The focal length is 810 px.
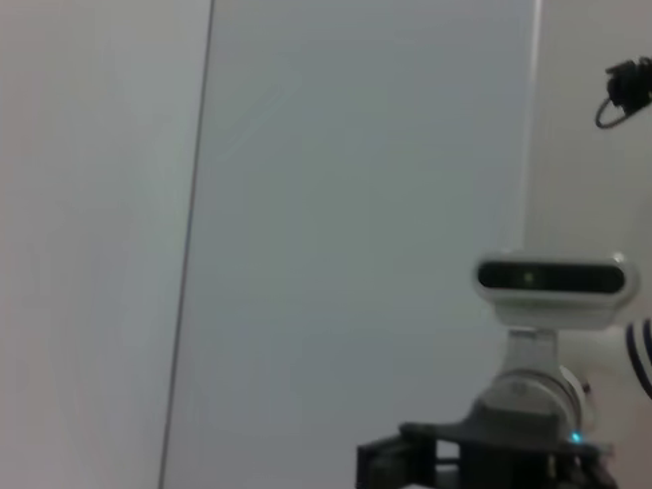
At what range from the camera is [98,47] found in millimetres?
783

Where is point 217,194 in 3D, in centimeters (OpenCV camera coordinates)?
(-13.3, -6.2, 99.1)

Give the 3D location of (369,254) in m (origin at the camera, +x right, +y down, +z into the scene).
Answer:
(0.050, 0.012, 0.942)

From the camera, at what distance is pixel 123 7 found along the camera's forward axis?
825 mm

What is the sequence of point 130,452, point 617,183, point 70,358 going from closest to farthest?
point 70,358, point 130,452, point 617,183

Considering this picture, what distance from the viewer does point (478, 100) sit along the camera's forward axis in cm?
94.0

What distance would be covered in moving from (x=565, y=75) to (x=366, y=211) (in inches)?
49.02

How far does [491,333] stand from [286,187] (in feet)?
0.95

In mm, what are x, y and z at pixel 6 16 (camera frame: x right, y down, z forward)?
(-259, -185, 654)

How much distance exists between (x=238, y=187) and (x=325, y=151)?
11.5 centimetres

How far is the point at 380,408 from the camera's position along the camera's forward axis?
91.4cm

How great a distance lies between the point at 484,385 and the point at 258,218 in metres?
0.32

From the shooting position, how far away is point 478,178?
930mm

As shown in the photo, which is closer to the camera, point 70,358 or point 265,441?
point 70,358

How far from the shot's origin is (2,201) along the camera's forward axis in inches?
26.00

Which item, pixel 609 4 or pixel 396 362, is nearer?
pixel 396 362

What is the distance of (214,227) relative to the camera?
38.85 inches

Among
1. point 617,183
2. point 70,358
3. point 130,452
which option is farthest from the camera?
point 617,183

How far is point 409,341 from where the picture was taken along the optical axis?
919 millimetres

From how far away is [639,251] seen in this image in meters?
1.94

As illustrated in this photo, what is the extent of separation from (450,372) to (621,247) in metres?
1.18

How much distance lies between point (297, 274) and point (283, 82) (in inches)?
9.32

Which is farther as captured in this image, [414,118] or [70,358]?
[414,118]
